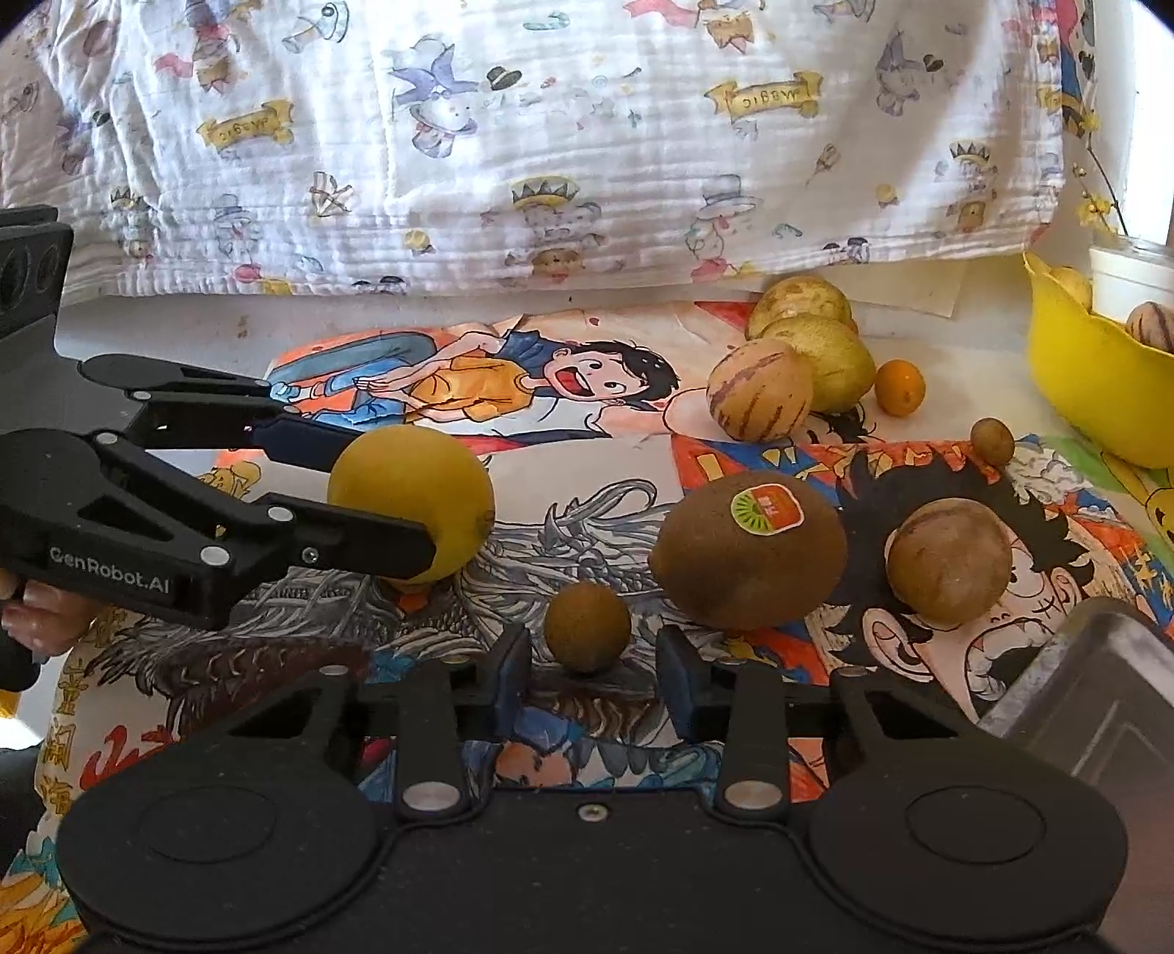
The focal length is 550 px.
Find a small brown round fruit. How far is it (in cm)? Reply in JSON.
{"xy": [588, 626], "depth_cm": 15.9}
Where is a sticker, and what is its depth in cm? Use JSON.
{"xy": [767, 510], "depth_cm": 15.5}
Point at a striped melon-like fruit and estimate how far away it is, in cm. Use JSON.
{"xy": [760, 393], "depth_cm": 24.0}
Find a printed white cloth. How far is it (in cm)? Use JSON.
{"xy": [514, 133], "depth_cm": 24.4}
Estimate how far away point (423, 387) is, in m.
0.302
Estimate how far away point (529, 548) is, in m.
0.207
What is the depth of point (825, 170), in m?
0.282
